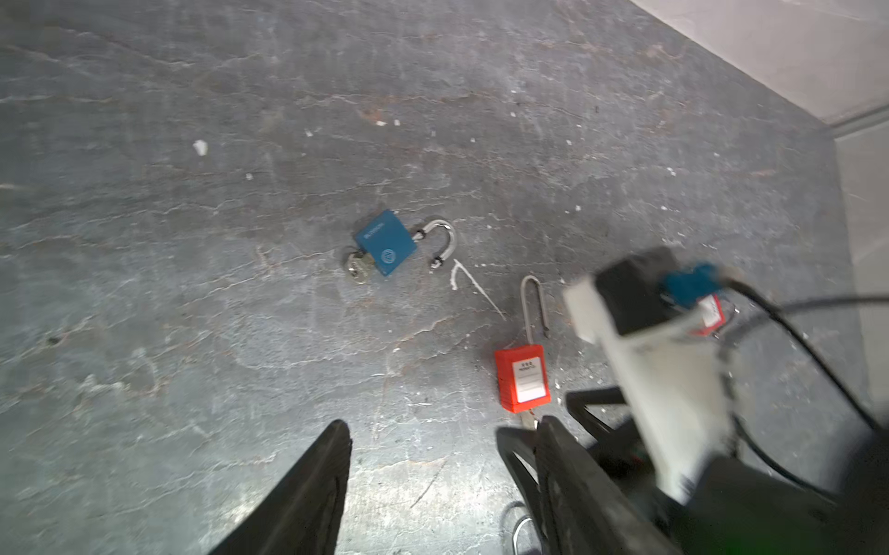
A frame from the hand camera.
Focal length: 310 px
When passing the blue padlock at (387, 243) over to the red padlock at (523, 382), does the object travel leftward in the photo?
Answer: no
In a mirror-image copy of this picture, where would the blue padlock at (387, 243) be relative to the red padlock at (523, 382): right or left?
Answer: right
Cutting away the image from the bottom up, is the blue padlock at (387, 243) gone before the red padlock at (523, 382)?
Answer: no
